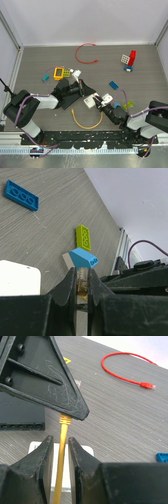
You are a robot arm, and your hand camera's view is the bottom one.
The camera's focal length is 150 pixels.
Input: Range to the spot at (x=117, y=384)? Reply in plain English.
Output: Somewhere near 0.438 metres.
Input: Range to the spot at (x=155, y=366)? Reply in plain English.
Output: Somewhere near 0.554 metres.
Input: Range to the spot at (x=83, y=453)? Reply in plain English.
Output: Somewhere near 0.098 metres.
